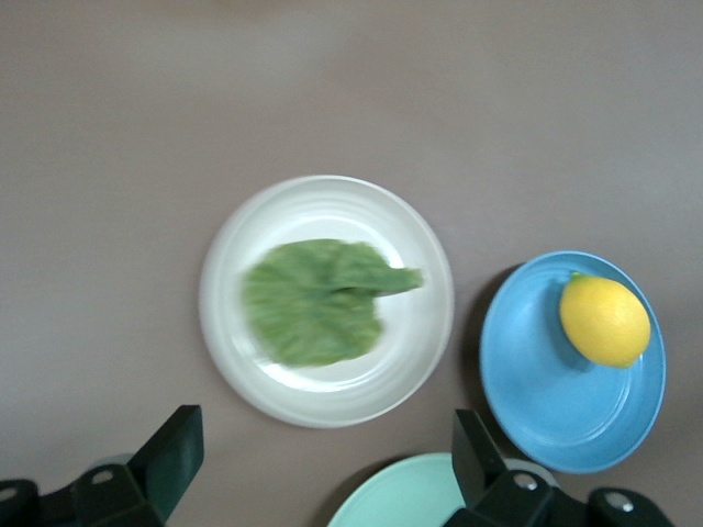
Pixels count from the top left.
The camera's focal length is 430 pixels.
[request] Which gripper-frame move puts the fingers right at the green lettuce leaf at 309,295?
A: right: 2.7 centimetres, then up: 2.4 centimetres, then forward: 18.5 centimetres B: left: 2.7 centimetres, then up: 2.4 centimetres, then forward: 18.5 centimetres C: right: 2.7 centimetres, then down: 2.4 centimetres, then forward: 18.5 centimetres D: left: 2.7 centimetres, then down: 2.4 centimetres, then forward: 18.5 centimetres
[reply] B
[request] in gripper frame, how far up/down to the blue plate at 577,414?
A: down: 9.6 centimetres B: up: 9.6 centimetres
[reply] A
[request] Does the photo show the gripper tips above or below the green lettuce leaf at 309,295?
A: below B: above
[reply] A
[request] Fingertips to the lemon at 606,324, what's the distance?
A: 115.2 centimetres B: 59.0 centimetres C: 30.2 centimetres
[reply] C
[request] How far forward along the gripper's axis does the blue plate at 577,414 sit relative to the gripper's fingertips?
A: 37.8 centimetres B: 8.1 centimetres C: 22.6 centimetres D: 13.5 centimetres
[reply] C
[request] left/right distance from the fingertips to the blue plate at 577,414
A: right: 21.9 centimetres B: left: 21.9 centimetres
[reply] A
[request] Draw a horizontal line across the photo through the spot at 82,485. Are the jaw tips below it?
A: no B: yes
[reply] A
